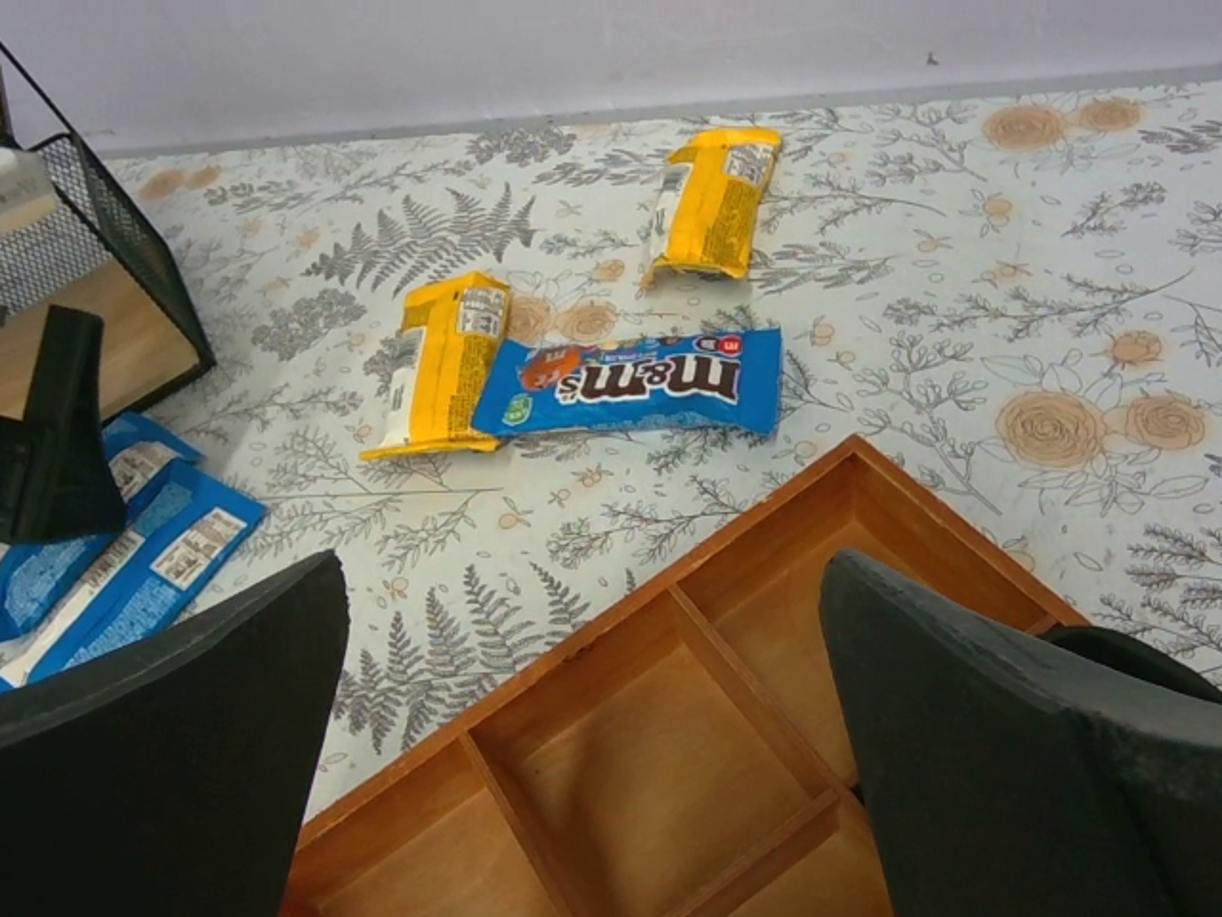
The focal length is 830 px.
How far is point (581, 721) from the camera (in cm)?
30.5
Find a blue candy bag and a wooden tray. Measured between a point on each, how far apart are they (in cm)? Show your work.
Blue candy bag: pixel (699, 381), depth ≈ 36.1 cm
Wooden tray: pixel (631, 788), depth ≈ 28.8 cm
Difference in the image plane ≈ 15.3 cm
Depth difference = 36.1 - 28.8 = 7.3 cm
Total distance = sqrt(difference in the image plane^2 + depth difference^2) = sqrt(15.3^2 + 7.3^2) = 17.0 cm
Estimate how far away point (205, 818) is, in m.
0.094
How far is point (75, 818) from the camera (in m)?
0.071
